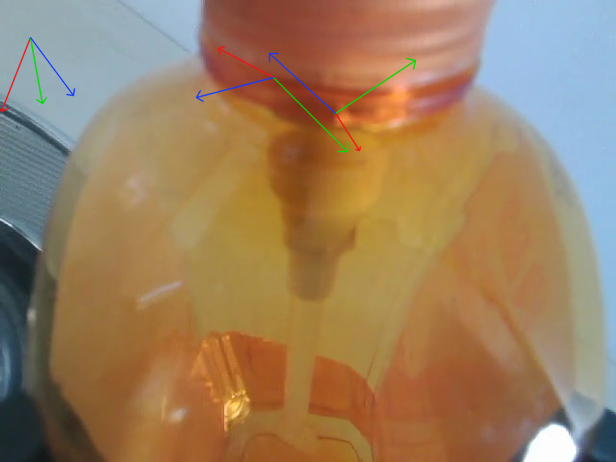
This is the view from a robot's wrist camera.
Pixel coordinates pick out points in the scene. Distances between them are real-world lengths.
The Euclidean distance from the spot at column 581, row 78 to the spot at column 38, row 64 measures 38.1 centimetres.
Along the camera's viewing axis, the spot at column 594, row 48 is 31.4 centimetres out.
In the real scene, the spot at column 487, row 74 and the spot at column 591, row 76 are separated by 6.6 centimetres, point to point.
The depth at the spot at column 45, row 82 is 33.7 centimetres.
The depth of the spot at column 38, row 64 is 34.5 centimetres.
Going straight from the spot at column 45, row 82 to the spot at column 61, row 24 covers 7.8 centimetres.
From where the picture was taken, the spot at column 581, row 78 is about 32.6 centimetres away.
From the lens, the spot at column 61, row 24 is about 38.6 centimetres away.
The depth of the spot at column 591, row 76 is 32.3 centimetres.
